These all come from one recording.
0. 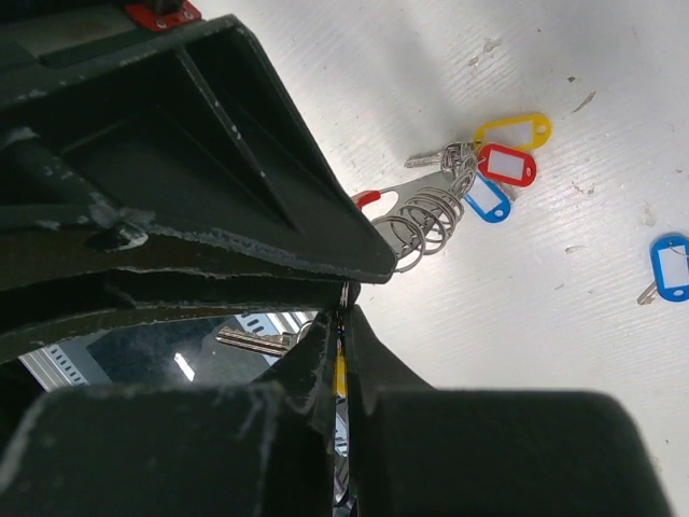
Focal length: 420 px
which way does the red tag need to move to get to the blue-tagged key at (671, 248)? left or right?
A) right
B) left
A
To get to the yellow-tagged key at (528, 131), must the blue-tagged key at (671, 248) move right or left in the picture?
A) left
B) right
A
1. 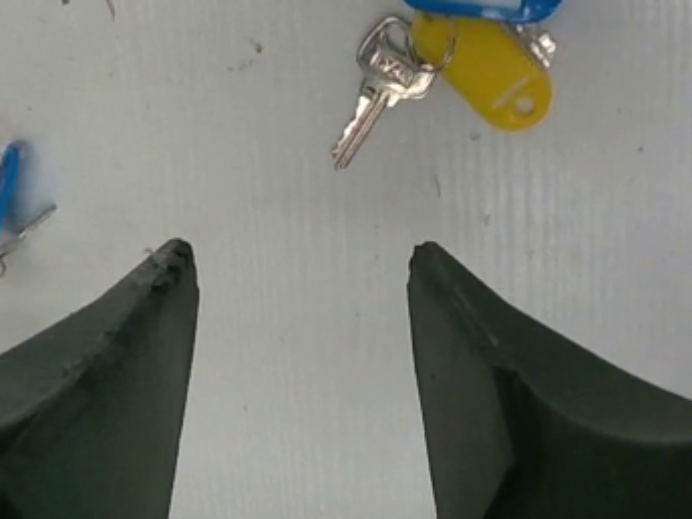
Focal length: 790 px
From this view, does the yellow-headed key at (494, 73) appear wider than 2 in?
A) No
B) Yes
A
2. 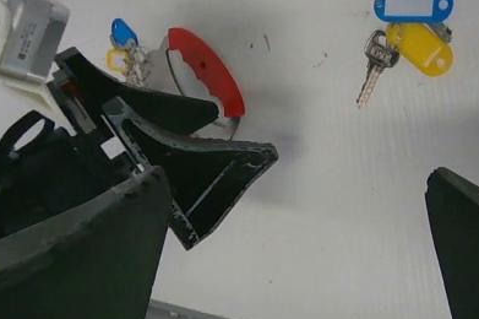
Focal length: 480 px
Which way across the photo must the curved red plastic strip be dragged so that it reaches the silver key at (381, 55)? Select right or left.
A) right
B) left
A
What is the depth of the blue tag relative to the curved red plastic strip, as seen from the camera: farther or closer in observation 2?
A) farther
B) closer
B
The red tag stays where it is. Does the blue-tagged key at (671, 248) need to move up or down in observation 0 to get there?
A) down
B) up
B
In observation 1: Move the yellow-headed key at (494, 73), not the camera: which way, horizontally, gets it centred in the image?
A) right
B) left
B
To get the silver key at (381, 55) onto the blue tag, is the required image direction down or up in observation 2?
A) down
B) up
B
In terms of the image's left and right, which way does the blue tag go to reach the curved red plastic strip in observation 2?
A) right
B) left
B
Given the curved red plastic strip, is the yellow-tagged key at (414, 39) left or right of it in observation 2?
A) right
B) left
A
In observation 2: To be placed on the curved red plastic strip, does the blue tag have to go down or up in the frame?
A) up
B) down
B
